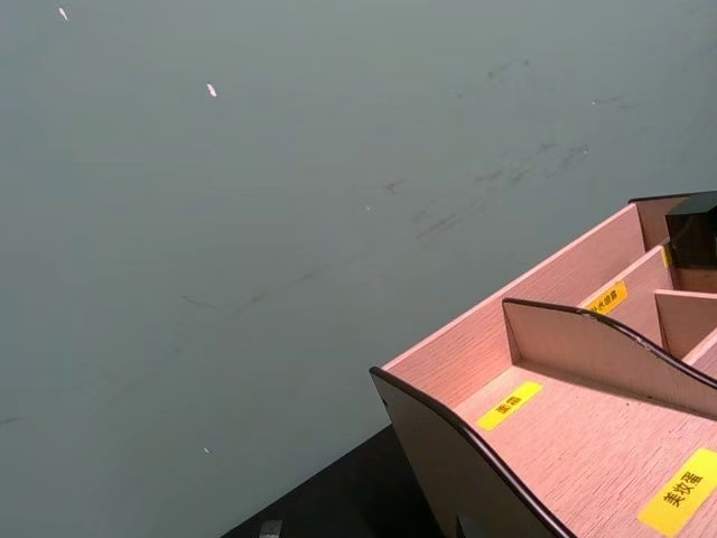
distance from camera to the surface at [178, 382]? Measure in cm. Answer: Roughly 41.8 centimetres from the viewpoint.
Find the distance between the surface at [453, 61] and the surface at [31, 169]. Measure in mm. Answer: Roughly 402 millimetres.
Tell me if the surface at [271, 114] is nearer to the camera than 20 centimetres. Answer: No.
